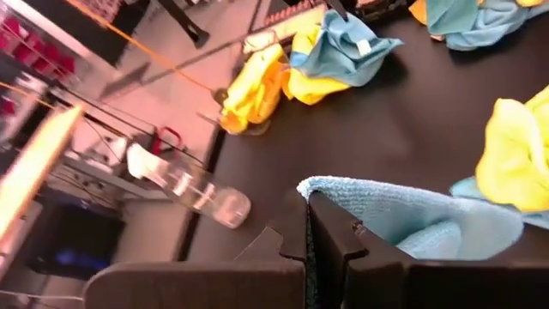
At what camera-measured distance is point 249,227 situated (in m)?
0.558

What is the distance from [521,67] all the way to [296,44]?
41.5cm

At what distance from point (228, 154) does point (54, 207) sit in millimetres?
2117

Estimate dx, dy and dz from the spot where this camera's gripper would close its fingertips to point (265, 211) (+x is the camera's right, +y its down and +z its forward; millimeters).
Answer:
(-33, 89, 447)

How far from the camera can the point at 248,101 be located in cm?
64.9

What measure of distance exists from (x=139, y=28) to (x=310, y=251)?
5758 millimetres

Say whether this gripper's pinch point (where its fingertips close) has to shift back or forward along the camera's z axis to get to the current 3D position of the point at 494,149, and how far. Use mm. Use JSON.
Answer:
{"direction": "forward", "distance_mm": 231}

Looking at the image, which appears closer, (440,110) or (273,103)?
(440,110)

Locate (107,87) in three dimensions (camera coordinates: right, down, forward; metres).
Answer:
(-2.762, -1.135, 4.496)

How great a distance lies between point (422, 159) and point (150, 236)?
2.168 meters

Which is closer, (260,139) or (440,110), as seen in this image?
(440,110)

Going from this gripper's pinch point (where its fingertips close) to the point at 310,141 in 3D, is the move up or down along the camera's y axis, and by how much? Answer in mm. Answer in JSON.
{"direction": "up", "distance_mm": 53}

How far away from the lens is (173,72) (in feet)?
10.901

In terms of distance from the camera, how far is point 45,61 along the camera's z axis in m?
3.947

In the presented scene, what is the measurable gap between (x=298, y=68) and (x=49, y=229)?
2409 millimetres

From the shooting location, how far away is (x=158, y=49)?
13.316 feet

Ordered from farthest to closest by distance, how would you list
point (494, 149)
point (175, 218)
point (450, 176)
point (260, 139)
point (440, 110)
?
point (175, 218)
point (260, 139)
point (440, 110)
point (450, 176)
point (494, 149)

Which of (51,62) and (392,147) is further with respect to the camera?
(51,62)

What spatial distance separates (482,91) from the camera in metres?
0.434

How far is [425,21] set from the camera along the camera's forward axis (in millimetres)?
548

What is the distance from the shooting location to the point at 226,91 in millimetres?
788

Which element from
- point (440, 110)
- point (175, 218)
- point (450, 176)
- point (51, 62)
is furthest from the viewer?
point (51, 62)

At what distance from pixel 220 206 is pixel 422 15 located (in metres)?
0.548

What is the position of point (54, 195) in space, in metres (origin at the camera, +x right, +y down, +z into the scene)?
(-1.773, 0.300, 2.191)

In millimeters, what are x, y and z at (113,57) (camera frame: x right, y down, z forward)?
(-2681, -1636, 4523)

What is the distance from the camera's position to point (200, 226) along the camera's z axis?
638 millimetres

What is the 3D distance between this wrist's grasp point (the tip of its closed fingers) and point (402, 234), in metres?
0.053
